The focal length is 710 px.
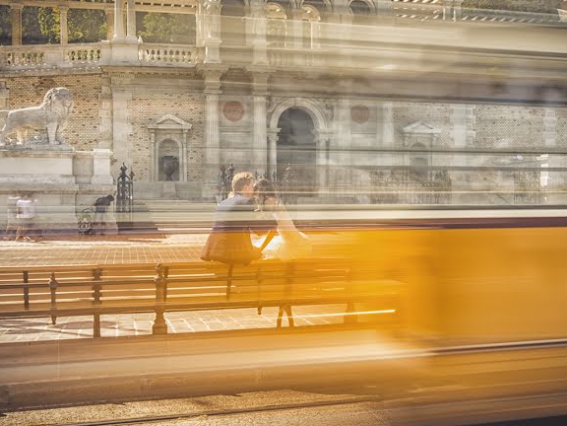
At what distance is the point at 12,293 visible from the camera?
9768mm

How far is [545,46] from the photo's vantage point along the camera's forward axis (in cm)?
497

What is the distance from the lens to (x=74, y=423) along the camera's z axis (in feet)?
17.3

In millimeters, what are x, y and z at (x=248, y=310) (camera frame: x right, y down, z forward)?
(-492, 1373, 10055)

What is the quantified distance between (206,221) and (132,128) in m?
26.7

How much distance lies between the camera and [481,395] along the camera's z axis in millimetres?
5390

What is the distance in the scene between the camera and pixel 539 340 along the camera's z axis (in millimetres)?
4951

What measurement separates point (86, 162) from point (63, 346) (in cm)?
1631

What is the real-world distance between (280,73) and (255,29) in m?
1.04

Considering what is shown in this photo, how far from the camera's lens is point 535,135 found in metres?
4.79

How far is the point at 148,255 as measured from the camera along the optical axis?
15.0 meters

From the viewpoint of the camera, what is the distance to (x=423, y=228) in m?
5.06

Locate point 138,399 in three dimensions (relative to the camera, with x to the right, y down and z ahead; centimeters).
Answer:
(-122, 157, 600)

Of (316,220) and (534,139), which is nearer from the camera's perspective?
(534,139)

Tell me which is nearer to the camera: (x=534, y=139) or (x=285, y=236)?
(x=534, y=139)

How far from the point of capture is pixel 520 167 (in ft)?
16.4

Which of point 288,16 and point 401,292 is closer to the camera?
point 401,292

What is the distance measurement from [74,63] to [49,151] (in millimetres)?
13302

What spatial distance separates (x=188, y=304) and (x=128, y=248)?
9845 millimetres

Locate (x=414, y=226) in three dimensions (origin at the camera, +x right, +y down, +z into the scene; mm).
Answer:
(950, 96, 5099)

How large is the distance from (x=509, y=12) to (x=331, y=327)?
9.79 ft
